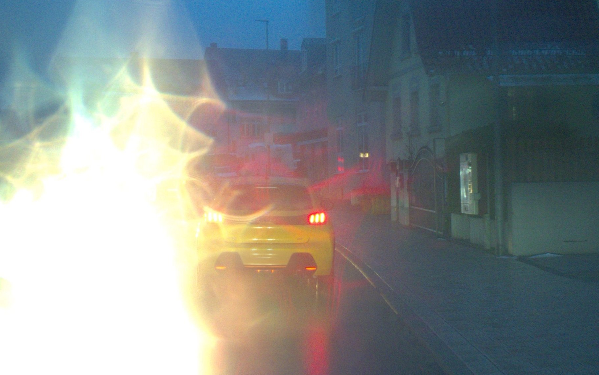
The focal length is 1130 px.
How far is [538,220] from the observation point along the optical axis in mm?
18124

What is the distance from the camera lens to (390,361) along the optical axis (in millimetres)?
9097

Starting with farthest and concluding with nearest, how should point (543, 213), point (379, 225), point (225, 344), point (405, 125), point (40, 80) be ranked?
1. point (40, 80)
2. point (405, 125)
3. point (379, 225)
4. point (543, 213)
5. point (225, 344)

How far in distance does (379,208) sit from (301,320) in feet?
67.6

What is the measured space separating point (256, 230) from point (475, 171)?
6.83 metres

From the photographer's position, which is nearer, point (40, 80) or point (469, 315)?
point (469, 315)

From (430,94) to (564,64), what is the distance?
4231 mm

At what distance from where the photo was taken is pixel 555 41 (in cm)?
3051

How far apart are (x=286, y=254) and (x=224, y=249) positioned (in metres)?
0.72

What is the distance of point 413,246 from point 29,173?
754 centimetres

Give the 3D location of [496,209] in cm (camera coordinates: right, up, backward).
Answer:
(325, -36, -1869)

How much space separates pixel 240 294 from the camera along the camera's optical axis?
13.0 meters

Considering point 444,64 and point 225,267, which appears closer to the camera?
point 225,267

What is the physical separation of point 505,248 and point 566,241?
1.30 m

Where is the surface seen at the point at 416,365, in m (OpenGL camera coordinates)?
(0.91, -1.37, -8.82)

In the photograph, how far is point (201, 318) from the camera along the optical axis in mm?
12936

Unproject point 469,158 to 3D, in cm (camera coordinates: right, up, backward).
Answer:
(329, 56, -2188)

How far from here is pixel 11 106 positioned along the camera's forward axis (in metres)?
25.2

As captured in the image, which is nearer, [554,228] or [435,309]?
[435,309]

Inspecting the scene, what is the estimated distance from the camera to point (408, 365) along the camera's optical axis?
28.9 feet

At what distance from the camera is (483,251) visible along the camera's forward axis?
1923 cm

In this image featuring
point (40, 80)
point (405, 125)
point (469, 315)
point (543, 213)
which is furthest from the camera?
point (40, 80)

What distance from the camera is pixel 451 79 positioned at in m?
30.4
